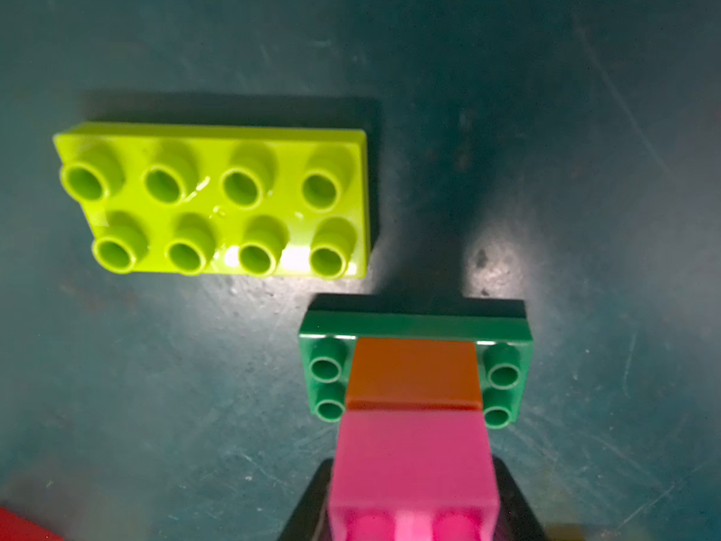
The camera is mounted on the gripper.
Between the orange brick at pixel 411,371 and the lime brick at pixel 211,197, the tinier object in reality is the orange brick.
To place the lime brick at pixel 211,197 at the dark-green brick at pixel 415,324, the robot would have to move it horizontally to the right in the image.
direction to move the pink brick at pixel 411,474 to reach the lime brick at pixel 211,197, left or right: left
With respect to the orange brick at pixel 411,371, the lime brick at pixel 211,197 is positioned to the left in the frame.
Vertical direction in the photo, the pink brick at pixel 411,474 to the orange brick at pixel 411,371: up.
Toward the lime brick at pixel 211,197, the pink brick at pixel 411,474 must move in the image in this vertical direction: up.
